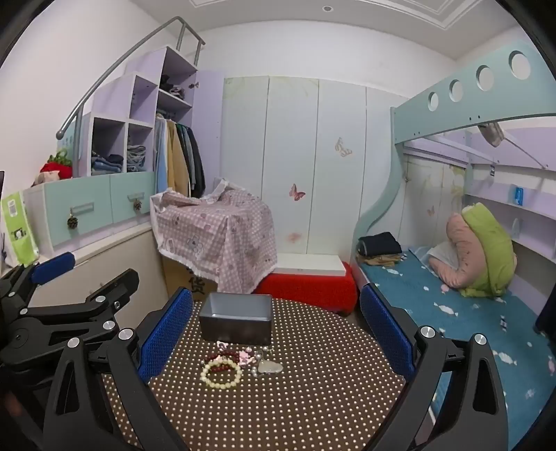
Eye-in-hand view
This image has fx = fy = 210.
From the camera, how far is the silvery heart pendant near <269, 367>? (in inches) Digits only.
13.1

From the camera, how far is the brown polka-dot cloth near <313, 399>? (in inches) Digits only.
10.3

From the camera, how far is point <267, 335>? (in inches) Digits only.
15.2

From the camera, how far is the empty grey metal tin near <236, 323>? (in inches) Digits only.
14.9

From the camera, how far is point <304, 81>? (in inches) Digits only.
56.4

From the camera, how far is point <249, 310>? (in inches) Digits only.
18.7

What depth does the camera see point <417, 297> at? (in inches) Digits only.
39.4

